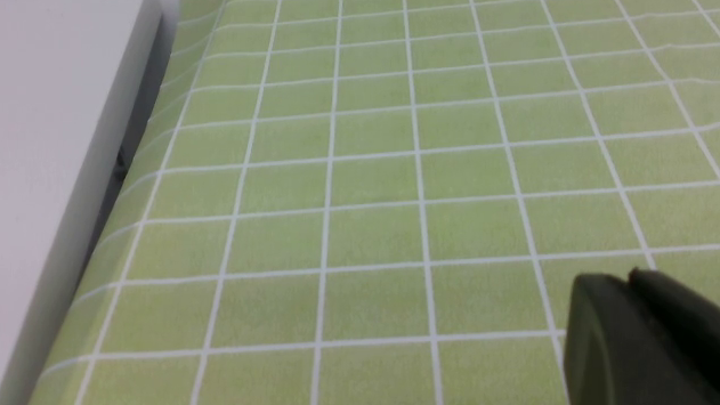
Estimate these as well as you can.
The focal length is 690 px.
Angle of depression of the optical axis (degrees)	46
